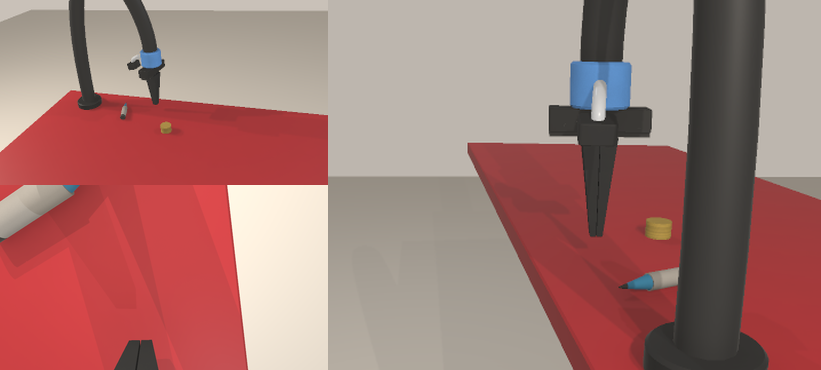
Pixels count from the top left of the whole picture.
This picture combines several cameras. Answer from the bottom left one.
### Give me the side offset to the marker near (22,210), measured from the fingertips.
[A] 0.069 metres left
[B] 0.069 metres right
A

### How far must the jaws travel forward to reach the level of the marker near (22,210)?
0.007 metres

